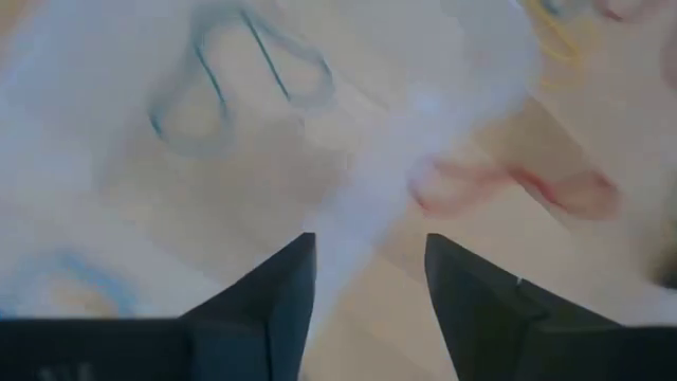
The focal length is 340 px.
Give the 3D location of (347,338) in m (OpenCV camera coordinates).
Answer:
(0.006, 0.098, 0.226)

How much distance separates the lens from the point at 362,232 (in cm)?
21.7

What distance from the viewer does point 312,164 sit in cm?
20.4

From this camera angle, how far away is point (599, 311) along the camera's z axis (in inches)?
10.28

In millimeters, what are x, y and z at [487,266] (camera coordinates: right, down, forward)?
(35, 18, 80)

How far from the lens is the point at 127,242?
19.3cm

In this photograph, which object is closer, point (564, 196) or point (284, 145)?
point (284, 145)

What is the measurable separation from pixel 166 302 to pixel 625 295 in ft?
1.082

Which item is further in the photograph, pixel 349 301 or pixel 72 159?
pixel 349 301

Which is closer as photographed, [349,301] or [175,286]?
[175,286]

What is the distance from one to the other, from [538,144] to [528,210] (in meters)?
0.045

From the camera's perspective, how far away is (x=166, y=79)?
18.2cm

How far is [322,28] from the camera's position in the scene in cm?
19.2

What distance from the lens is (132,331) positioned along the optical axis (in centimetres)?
3.4

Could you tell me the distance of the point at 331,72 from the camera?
0.645ft

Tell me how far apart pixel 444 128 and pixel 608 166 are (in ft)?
0.426

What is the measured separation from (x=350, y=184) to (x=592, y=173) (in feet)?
0.573
